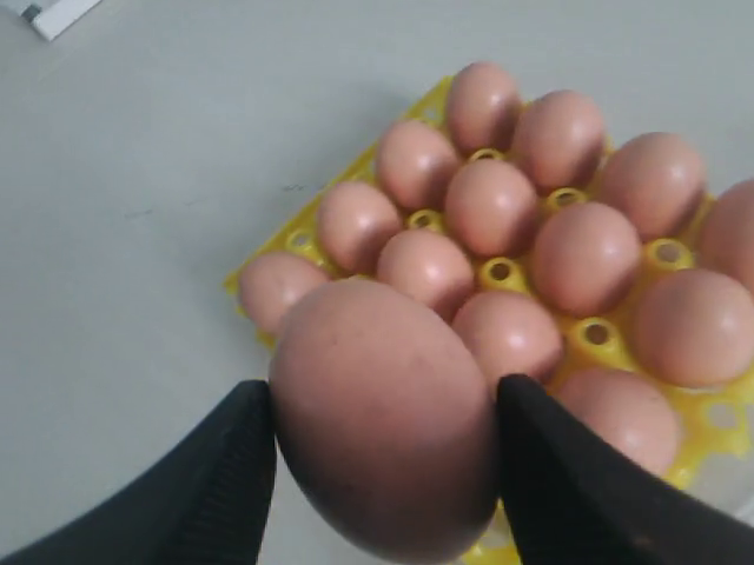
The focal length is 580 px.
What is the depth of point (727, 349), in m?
0.204
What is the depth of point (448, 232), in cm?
28.2
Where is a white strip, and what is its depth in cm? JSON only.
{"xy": [51, 24], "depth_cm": 61.1}
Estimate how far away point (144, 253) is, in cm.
40.7
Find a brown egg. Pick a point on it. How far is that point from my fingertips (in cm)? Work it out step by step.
Where the fingertips would meet: pixel (382, 422), depth ≈ 12.0 cm
Brown egg: pixel (692, 338), depth ≈ 20.7 cm
Ahead = object depth − fingertip depth = 20.7 − 12.0 = 8.7 cm
Right of the fingertips ≈ 11.1 cm
Down from the fingertips ≈ -0.6 cm
Straight-line distance = √(ahead² + right² + down²) = √(8.7² + 11.1² + (-0.6)²) = 14.1 cm
